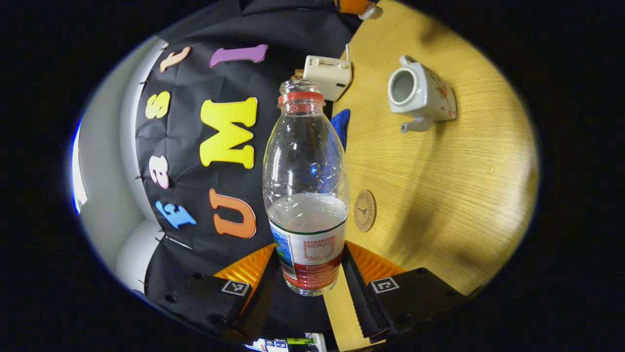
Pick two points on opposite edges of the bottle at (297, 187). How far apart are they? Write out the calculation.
True span ≈ 5.4 cm
Edges: (264, 190), (347, 183)
Span in the image = √((347 - 264)² + (190 - 183)²) = 83 px
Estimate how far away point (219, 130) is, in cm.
57.6
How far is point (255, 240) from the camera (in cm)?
75.1
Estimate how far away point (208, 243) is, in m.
0.77
